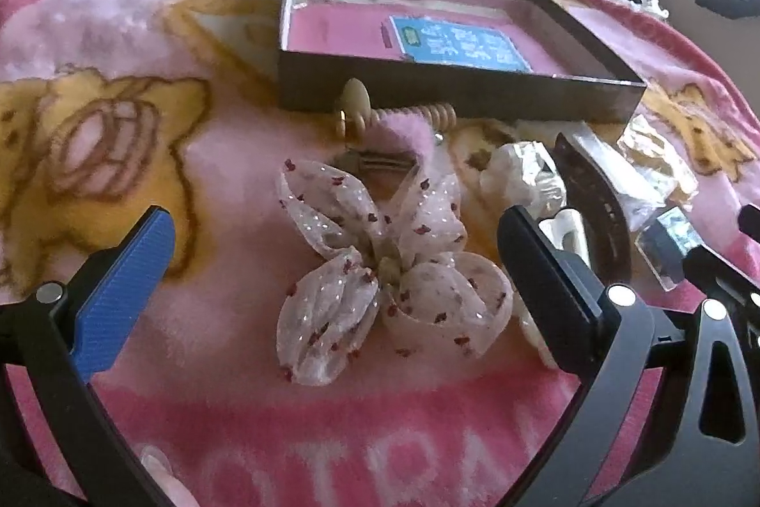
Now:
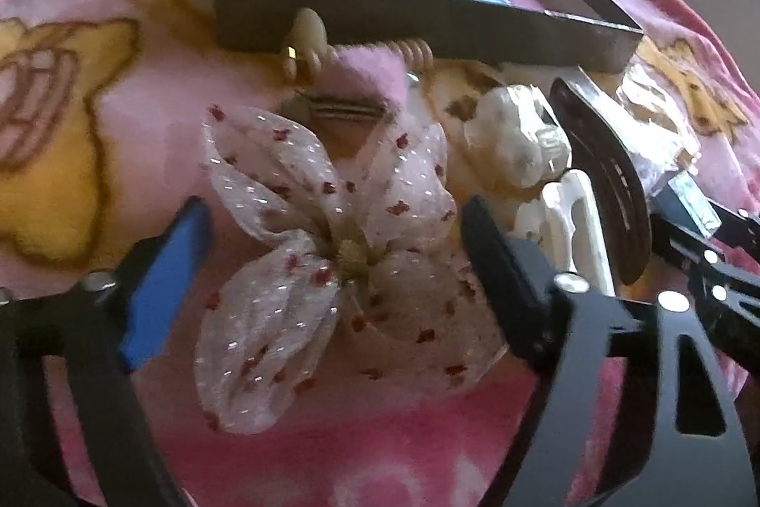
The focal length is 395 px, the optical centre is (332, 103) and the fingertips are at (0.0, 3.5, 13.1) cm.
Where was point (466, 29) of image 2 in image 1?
[486, 93]
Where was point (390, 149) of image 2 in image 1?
[416, 190]
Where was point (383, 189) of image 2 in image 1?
[411, 218]
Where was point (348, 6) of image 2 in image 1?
[386, 75]
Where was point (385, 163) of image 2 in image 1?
[413, 200]
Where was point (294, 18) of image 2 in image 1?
[344, 86]
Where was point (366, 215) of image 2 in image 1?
[398, 236]
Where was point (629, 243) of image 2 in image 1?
[616, 268]
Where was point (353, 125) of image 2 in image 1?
[391, 175]
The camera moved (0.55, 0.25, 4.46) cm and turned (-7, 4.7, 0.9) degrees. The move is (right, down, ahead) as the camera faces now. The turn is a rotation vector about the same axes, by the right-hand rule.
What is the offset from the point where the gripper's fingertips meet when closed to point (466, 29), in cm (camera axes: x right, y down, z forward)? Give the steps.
In image 1: (486, 93)
Lens distortion: too large to triangulate
Estimated depth ≈ 20.4 cm
Right of the camera ≈ 7.3 cm
Down from the camera ≈ -4.0 cm
From the fingertips = (right, down, depth) − fingertips = (7.3, -4.0, 20.4) − (0.0, 3.5, 13.1) = (7.3, -7.5, 7.3) cm
Would closing now pinch that exact spot? no
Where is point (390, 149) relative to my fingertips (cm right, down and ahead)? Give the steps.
In image 1: (416, 190)
Lens distortion: too large to triangulate
Estimated depth ≈ 11.8 cm
Right of the camera = (x − centre x) × depth / focal length = (390 − 332) × 11.8 / 395 = 1.7 cm
Down from the camera = (y − centre y) × depth / focal length = (149 − 103) × 11.8 / 395 = 1.4 cm
From the fingertips = (right, down, depth) − fingertips = (1.7, 1.4, 11.8) − (0.0, 3.5, 13.1) = (1.7, -2.1, -1.3) cm
Would closing now pinch that exact spot? no
